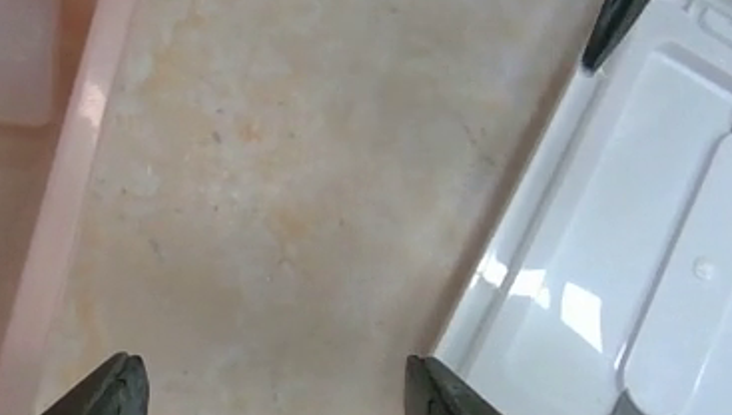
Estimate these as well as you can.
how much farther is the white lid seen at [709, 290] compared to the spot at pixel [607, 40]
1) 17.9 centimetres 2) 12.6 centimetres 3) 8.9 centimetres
1
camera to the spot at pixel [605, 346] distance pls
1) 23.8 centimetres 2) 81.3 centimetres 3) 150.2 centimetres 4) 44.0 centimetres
4
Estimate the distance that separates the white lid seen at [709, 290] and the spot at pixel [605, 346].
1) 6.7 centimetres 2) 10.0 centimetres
1
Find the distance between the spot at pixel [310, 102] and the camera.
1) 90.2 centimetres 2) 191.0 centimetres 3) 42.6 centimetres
3
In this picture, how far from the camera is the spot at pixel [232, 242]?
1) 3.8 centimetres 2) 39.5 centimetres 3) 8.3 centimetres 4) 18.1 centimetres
2
